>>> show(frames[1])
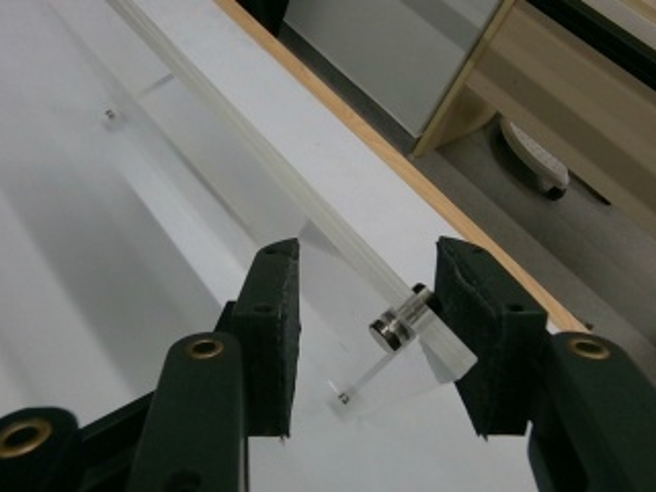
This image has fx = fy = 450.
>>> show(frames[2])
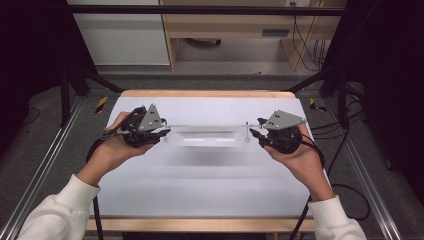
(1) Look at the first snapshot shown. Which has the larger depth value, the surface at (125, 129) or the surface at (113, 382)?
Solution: surface at (125, 129)
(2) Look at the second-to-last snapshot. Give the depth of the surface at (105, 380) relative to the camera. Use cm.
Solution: 25.6
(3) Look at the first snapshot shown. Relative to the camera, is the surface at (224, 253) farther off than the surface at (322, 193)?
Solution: no
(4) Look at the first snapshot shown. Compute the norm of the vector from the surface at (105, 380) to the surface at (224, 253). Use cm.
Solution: 12.2
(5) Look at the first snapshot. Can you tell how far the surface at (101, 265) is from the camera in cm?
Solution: 30.1
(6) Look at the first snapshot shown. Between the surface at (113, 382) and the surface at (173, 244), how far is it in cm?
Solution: 10.9
